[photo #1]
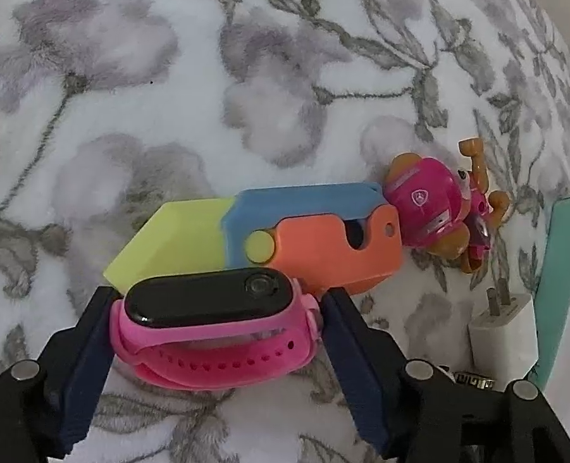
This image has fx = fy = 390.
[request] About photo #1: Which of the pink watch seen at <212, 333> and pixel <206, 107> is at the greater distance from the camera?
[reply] Pixel <206, 107>.
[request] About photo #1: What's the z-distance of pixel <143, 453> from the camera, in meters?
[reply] 0.123 metres.
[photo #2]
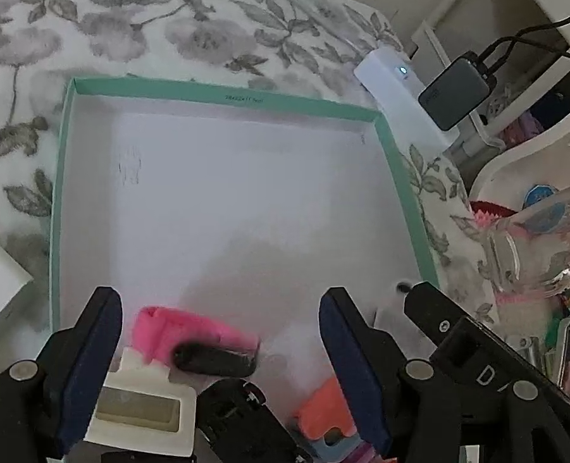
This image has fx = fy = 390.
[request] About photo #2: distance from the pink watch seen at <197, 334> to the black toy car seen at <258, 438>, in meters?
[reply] 0.060 metres.
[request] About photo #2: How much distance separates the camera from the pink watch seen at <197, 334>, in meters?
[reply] 0.178 metres.
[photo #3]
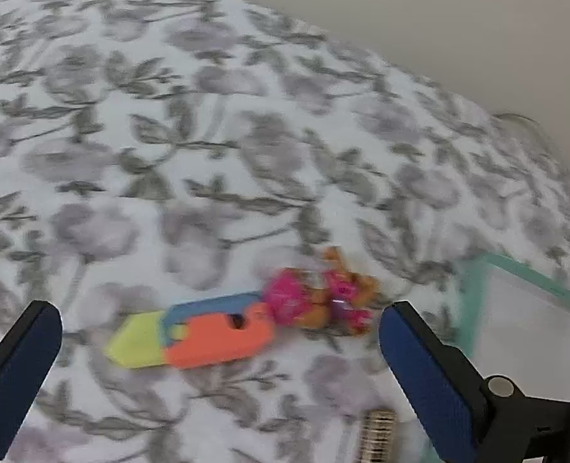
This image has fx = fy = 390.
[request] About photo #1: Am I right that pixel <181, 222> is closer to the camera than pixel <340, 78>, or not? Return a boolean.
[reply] True
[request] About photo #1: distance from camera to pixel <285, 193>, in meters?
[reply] 0.135 metres.
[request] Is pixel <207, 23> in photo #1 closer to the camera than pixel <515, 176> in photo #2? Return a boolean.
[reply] True
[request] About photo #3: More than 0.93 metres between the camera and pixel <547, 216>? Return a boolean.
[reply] False
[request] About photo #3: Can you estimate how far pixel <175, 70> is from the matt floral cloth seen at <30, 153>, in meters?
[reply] 0.160 metres.
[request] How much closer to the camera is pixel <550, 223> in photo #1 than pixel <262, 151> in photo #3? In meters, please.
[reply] 0.076 metres.
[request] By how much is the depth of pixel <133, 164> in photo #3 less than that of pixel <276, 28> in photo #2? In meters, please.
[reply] 0.050 metres.
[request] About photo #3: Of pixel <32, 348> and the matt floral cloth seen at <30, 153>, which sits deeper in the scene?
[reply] The matt floral cloth seen at <30, 153>.
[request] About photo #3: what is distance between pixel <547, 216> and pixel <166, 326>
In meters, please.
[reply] 0.420 metres.
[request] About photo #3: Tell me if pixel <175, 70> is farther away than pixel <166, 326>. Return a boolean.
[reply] True
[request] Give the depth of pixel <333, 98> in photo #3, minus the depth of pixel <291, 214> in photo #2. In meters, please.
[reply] 0.113 metres.
